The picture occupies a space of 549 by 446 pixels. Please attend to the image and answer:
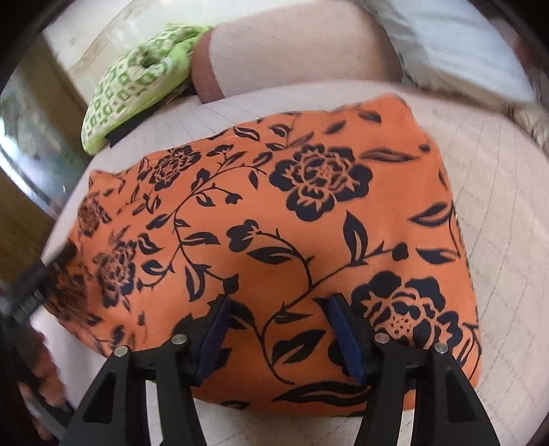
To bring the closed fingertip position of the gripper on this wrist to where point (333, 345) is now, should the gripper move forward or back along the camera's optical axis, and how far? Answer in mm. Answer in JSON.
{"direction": "back", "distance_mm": 29}

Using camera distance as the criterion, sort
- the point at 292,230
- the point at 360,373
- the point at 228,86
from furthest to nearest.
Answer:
the point at 228,86
the point at 292,230
the point at 360,373

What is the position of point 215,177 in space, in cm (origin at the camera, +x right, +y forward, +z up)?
(-5.6, 17.8, 5.7)

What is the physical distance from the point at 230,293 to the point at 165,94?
1.965 ft

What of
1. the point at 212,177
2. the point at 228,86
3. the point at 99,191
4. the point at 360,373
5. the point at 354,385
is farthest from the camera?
the point at 228,86

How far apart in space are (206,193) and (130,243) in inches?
3.82

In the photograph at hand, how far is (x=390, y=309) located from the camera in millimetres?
94

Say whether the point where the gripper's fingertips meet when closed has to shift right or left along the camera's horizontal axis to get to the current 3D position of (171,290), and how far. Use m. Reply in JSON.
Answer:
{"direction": "left", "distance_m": 0.081}

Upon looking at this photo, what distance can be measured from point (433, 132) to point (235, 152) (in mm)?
242

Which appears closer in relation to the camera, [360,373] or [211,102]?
[360,373]

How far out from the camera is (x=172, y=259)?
0.493 ft

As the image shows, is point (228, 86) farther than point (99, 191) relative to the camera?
Yes

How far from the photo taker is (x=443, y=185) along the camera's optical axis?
0.108 meters

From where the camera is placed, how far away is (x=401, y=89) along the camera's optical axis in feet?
0.851

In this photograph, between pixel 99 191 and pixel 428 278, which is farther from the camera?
pixel 99 191

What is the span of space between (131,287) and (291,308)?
0.143 metres

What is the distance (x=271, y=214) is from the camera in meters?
0.150

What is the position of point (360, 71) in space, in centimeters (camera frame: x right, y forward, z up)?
(17.4, 31.1, 36.1)

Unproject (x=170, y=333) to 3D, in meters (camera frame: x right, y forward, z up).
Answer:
(-0.076, 0.125, -0.065)

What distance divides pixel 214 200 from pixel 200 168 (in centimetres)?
5.2

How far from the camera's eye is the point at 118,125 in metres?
0.422

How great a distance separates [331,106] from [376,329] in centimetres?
29.2

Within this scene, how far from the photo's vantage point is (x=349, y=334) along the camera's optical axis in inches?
3.11

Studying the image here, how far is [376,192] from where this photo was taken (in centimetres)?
12.8

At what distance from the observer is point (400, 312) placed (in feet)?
0.296

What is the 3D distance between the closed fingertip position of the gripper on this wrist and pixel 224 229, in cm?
6.6

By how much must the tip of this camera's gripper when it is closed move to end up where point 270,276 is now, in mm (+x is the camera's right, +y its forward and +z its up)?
(-6, 1, 15)
